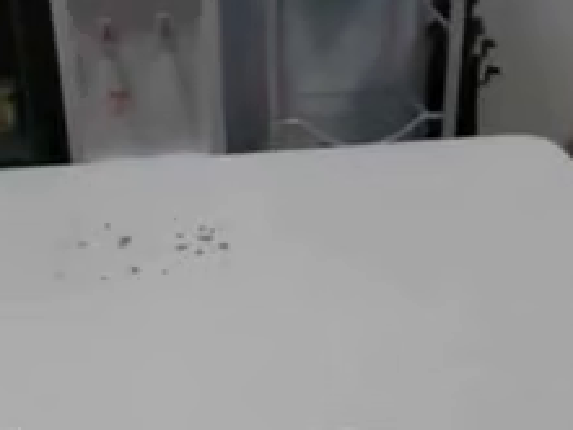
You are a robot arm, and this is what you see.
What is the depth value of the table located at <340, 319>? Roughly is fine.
49 cm from the camera.
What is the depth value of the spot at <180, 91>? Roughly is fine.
160 cm from the camera.
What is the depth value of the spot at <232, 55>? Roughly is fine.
193 cm from the camera.
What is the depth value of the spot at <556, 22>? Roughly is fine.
200 cm from the camera.
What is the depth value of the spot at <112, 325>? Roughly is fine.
49 cm from the camera.
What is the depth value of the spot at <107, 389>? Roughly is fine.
44 cm from the camera.
